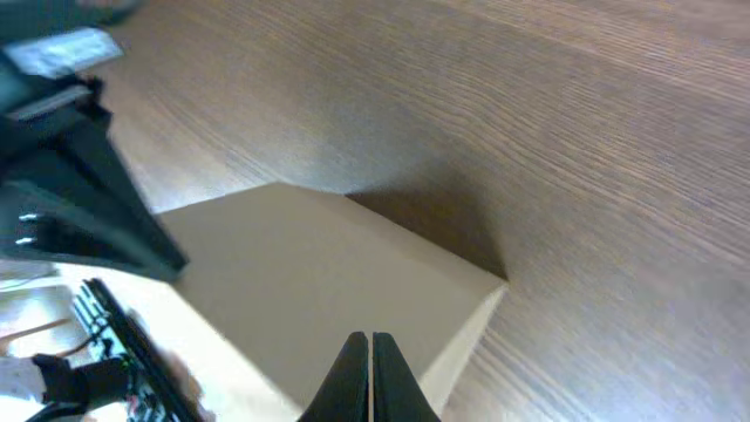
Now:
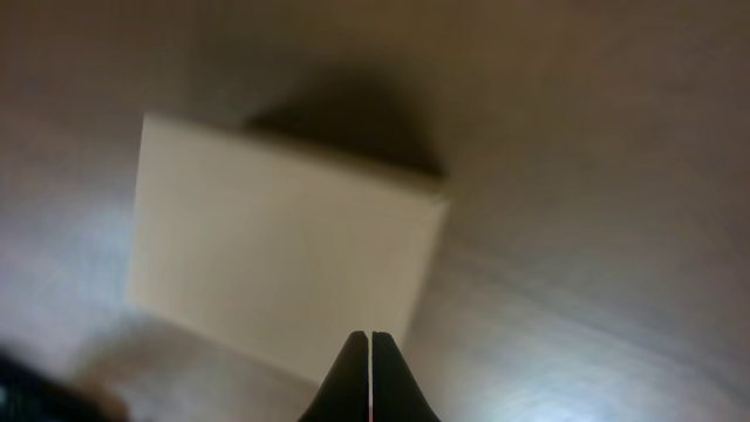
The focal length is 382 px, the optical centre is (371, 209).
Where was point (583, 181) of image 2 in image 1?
[650, 320]
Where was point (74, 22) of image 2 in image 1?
[255, 87]
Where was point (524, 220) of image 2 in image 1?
[582, 341]
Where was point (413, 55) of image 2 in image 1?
[507, 167]
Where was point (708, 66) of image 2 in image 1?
out of view
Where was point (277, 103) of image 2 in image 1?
[384, 179]
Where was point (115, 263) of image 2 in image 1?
hidden
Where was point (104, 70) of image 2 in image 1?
[265, 125]
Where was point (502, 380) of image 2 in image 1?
out of view
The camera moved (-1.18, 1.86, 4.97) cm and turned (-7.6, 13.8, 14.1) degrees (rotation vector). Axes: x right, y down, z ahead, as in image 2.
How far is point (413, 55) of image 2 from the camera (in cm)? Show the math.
In image 1: (507, 167)
Lens distortion: small
With the camera's turn undone = (507, 167) rotated by (7.6, -13.8, -14.1) degrees = (393, 98)
Shift in y = 98 - 55 = 43 px
Pixels from centre = 98 - 209 = -111 px
Depth = (focal length × move down - pixels from centre × move ahead) / shift = (382 × 1.86 - (-111) × 4.97) / 43 = (710.52 - (-551.67)) / 43 = 1262.19 / 43 = 29.4 cm
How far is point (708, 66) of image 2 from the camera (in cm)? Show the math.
In image 1: out of view, so can't triangulate
Estimated depth ≈ 25.0 cm
